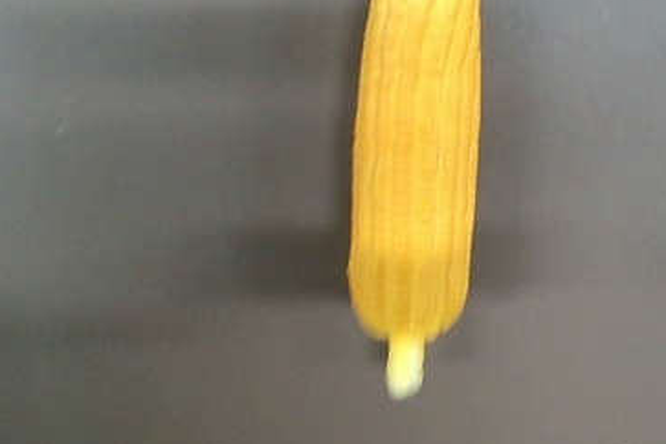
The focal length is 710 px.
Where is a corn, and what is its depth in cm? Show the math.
Position in the image: (415, 136)
Opposite edges: (356, 124), (477, 132)
Size in pixels = sqrt((477 - 356)**2 + (132 - 124)**2) = 121 px
True size ~ 4.5 cm
Distance from the camera = focal length * true size / size in pixels = 710 * 4.5 / 121 = 26.4 cm
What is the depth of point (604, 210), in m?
0.306
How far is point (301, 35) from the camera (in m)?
0.286
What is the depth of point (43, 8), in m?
0.284
